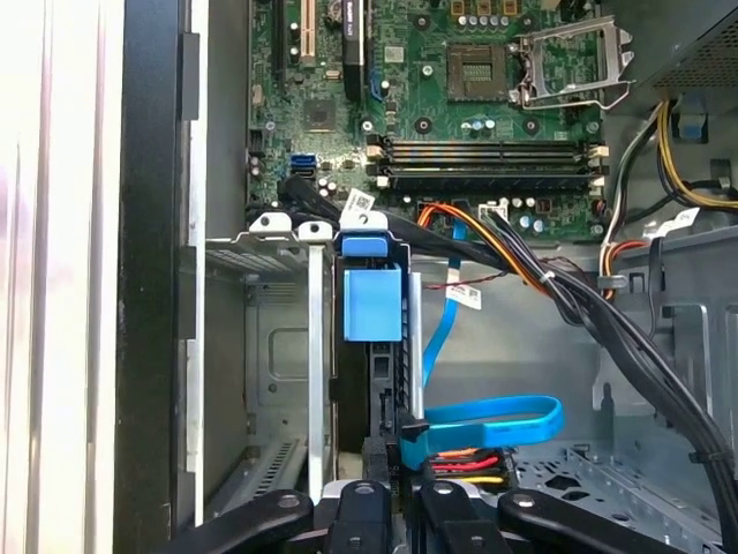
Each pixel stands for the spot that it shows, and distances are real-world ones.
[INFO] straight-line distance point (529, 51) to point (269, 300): 25.1 centimeters
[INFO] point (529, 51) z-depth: 31.4 centimeters
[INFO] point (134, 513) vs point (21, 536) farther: point (21, 536)
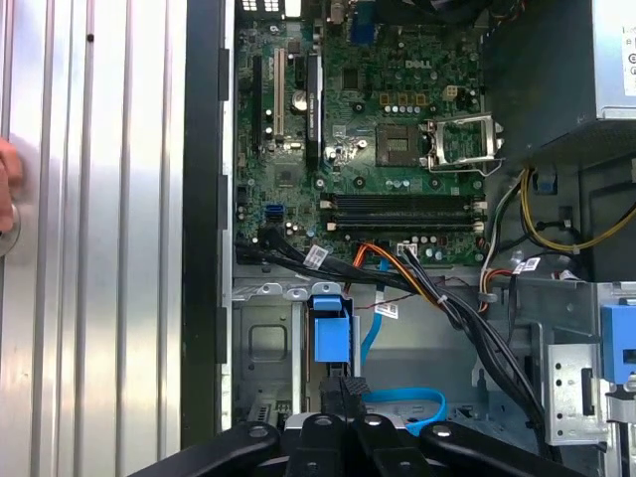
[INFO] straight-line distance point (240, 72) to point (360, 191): 16.6 centimeters
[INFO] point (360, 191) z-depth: 38.5 centimeters
